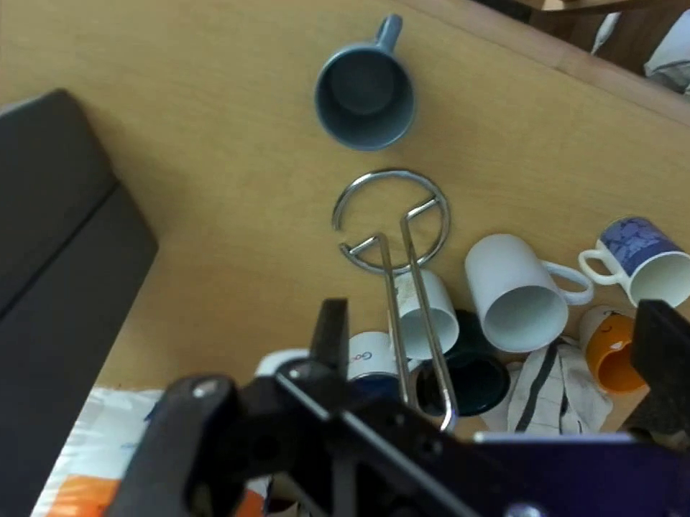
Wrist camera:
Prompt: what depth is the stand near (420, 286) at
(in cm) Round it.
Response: Its depth is about 53 cm.

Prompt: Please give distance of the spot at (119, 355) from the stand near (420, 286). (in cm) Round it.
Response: Estimated: 40 cm.

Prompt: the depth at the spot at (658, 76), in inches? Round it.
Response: Approximately 50 in.

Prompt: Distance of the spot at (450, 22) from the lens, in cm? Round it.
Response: Approximately 50 cm.

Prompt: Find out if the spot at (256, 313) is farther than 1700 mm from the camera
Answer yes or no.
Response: No.

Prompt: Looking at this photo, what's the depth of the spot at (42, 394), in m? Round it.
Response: Roughly 0.38 m.

